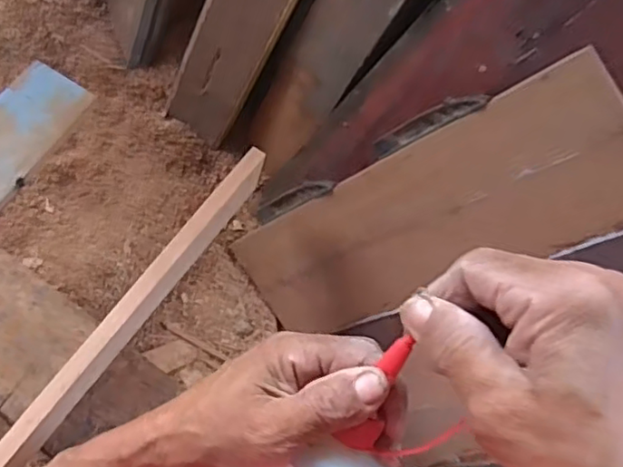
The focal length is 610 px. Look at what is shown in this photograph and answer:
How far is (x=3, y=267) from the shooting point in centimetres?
80.2

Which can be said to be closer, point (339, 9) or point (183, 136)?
point (339, 9)

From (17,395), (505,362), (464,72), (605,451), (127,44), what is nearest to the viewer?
(605,451)

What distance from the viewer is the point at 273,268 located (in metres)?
1.126

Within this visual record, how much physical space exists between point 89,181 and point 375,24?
58.2 cm

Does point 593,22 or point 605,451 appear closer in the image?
point 605,451

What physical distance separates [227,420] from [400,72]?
72.5cm

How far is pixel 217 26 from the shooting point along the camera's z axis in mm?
1046

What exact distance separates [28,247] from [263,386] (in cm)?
89.3

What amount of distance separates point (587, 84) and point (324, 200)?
1.239 feet

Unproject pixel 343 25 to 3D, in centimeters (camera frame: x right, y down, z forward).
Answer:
(3.7, -31.3, 98.7)

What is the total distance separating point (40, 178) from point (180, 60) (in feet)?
1.146

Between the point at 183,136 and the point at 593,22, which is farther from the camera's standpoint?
the point at 183,136

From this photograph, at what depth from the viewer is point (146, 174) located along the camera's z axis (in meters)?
1.174

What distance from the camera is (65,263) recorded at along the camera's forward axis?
3.459ft

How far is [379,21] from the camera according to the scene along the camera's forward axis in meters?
0.945

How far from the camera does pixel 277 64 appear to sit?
1.105 m

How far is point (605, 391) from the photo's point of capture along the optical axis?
0.819ft

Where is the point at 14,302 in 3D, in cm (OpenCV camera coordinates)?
(-41.0, 9.4, 77.9)

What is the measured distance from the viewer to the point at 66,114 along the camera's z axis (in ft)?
2.975

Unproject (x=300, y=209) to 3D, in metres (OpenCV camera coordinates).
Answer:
(-0.026, -0.038, 1.050)

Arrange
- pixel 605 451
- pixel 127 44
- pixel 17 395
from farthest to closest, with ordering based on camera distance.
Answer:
pixel 127 44 → pixel 17 395 → pixel 605 451

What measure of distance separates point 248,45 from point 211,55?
3.16 inches
